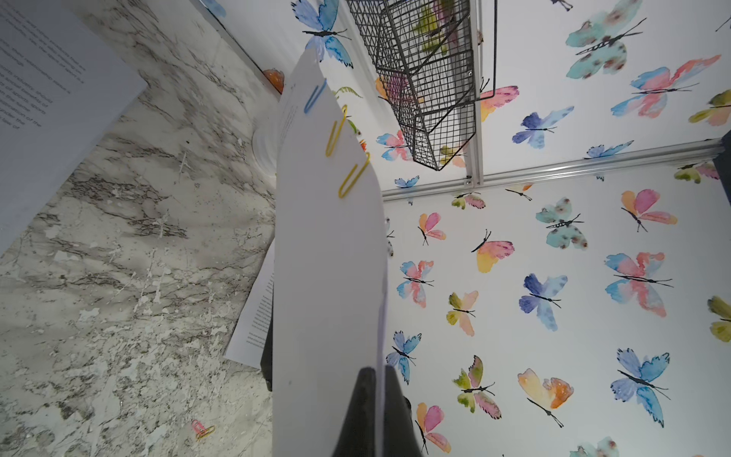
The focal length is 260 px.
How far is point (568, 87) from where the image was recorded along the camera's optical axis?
56.0 centimetres

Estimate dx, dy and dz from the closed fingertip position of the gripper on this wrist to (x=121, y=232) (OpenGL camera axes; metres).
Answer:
(-0.290, 0.051, -0.204)

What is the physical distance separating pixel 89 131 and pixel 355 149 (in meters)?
0.348

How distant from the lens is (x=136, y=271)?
0.309 m

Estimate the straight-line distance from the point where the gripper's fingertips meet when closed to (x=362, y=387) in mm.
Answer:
23

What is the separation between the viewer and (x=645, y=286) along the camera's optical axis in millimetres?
646

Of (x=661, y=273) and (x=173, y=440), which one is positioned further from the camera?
(x=661, y=273)

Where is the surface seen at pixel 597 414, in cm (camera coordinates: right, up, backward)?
(54.0, -40.0, -60.2)

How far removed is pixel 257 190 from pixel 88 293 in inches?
10.61

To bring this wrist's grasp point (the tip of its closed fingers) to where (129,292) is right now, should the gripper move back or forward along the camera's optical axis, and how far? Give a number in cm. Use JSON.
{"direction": "forward", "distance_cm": 20.7}

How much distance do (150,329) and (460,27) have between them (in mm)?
628

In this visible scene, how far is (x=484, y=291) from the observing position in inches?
30.73

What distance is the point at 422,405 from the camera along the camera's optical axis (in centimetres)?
74.4

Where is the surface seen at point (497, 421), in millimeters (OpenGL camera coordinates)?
(337, -462, -669)

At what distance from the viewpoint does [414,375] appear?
2.555 feet

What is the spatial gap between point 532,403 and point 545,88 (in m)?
0.713

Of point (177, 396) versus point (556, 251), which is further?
point (556, 251)

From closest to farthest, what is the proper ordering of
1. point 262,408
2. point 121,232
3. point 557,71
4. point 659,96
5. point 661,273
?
point 121,232 < point 262,408 < point 557,71 < point 659,96 < point 661,273

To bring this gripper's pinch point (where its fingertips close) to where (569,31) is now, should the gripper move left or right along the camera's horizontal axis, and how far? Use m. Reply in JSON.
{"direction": "right", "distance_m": 0.361}

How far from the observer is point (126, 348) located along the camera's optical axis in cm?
29.7

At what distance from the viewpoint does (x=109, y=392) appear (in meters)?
0.281

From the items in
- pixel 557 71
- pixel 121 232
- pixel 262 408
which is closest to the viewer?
pixel 121 232

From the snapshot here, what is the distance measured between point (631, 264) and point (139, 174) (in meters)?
1.047

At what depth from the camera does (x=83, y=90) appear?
27.6 cm

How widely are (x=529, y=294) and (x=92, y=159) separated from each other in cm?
92.1

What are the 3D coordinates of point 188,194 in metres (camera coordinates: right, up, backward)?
(-0.262, 0.052, -0.370)

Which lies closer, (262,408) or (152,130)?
(152,130)
